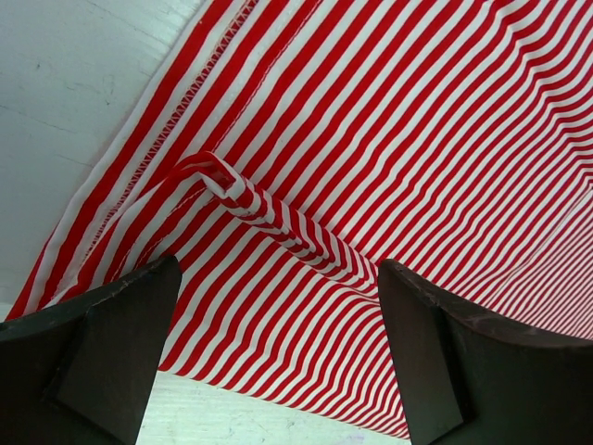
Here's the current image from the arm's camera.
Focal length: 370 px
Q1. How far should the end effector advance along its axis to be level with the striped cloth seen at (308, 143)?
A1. 4.2 cm

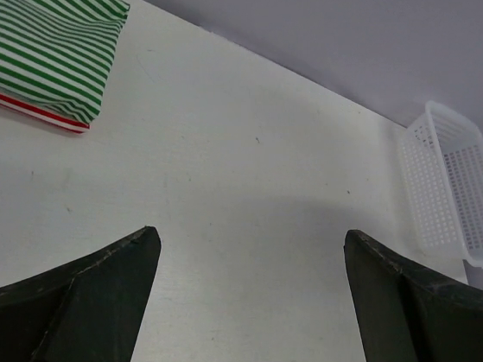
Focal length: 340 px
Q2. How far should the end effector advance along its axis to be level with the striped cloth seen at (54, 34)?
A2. 24.9 cm

